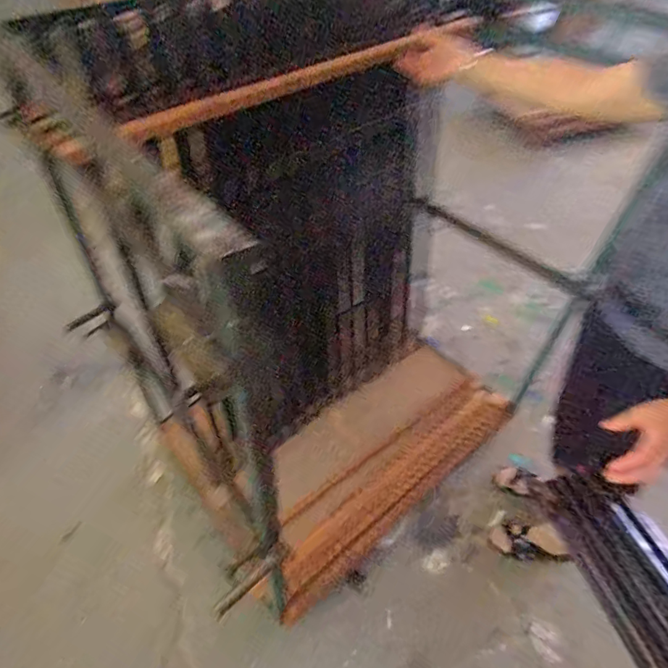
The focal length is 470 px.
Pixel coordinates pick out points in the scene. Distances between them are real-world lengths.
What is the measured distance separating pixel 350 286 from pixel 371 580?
0.82 meters

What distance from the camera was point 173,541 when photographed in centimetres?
135.0

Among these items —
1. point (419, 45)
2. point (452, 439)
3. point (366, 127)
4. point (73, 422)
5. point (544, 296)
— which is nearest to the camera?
point (419, 45)

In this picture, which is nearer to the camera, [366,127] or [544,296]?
[366,127]

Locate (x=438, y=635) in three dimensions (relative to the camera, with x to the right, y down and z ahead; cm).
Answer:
(26.0, 75.6, 122.8)

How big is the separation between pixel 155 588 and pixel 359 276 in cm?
106.4

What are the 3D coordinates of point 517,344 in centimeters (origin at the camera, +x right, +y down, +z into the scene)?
(69.3, 3.2, 183.0)

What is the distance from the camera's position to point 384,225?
135.4 centimetres

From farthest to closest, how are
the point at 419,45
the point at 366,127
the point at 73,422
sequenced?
1. the point at 73,422
2. the point at 366,127
3. the point at 419,45

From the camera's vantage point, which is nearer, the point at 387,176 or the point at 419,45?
the point at 419,45

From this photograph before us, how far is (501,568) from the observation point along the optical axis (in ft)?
4.25

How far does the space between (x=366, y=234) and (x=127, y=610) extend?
1240 millimetres

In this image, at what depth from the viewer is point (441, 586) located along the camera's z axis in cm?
127.3

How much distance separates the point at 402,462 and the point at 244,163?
35.39 inches

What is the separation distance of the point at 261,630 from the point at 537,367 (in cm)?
102.8

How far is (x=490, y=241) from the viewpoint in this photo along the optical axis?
6.368ft

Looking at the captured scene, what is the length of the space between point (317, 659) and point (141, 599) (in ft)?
1.66

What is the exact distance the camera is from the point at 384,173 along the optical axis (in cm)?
125.5

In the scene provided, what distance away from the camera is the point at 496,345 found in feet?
6.03

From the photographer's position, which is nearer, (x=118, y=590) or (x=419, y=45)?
(x=419, y=45)

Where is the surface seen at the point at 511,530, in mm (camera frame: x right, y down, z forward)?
(478, 527, 1326)

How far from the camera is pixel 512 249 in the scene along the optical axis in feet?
6.31

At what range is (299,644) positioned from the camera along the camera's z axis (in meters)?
1.22
